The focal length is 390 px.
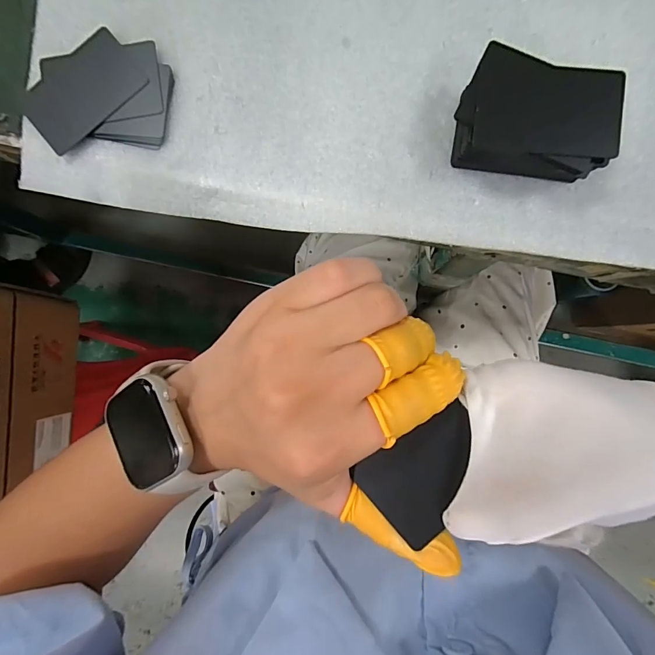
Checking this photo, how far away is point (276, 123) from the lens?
27.9 cm

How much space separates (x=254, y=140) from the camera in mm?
279

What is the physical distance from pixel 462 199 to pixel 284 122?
0.138 metres

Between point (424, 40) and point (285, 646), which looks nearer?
point (285, 646)

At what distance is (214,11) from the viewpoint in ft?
0.914

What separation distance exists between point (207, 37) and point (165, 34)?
1.25 inches

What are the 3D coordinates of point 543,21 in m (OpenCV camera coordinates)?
(0.151, -0.213, 0.273)

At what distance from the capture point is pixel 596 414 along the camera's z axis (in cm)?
14.0

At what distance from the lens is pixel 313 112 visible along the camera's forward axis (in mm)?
278

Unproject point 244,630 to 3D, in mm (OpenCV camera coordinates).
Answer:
(-36, 133, 171)

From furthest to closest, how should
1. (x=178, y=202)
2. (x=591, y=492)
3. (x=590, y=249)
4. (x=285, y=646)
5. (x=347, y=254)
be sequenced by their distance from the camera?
1. (x=347, y=254)
2. (x=178, y=202)
3. (x=590, y=249)
4. (x=285, y=646)
5. (x=591, y=492)

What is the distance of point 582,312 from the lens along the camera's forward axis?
3.126 feet

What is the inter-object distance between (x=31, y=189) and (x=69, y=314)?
1.202 feet

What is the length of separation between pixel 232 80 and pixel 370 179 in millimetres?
122

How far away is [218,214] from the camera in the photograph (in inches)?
11.54

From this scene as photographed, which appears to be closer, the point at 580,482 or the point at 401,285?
the point at 580,482

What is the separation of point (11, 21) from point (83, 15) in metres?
0.057

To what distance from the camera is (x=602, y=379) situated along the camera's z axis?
157mm

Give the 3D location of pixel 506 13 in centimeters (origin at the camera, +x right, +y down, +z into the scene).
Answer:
(12.6, -22.1, 27.5)

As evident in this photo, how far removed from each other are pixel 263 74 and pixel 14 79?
182 millimetres

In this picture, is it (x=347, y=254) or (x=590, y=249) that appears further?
(x=347, y=254)

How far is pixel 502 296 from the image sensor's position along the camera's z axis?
45.3 centimetres

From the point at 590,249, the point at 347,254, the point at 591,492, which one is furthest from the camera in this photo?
the point at 347,254
